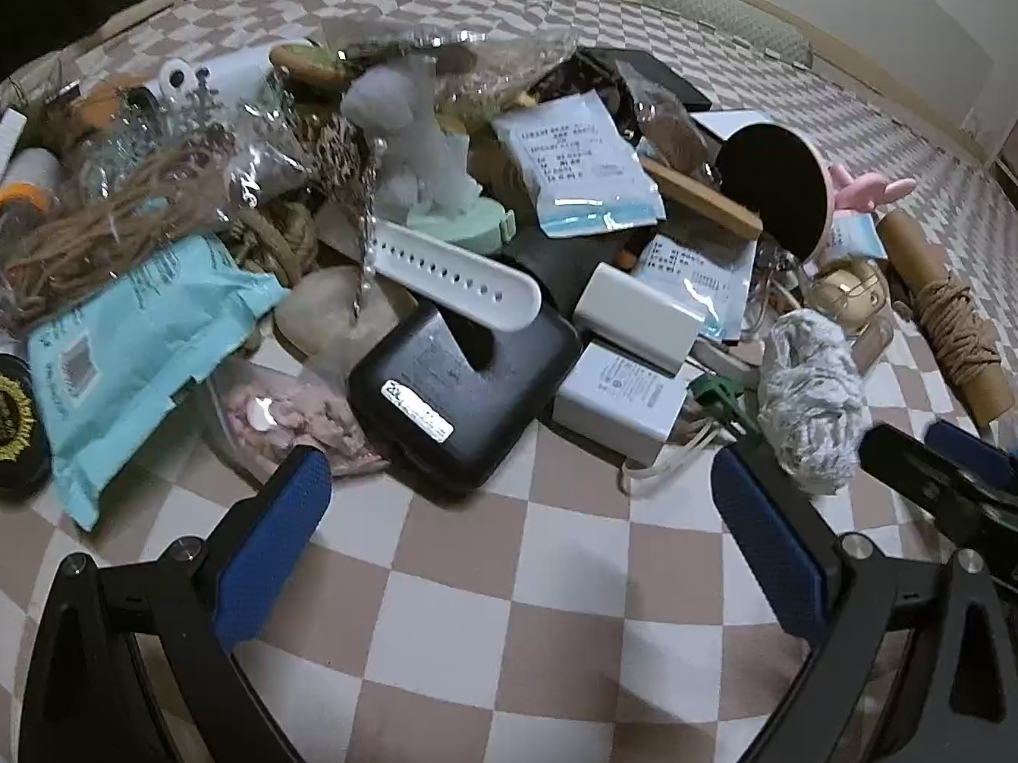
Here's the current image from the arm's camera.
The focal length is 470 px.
[request] Which border of the image, right or left, is nearer to the teal packet at [192, 297]?
[reply] Left
[request] Suppose a robot must pull the teal packet at [192, 297], not push it, so it lines up with the image centre. Which side of the teal packet at [192, 297] should the gripper hold, left or right?
[reply] Right
[request] To stretch a string straight from the camera to one object, which needs the shorter string, the teal packet at [192, 297] or the white charger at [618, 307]?
[reply] The teal packet
[request] Leaving out the nearer of the white charger and the teal packet at [192, 297] to the camera, is the teal packet at [192, 297] the one left?
[reply] No
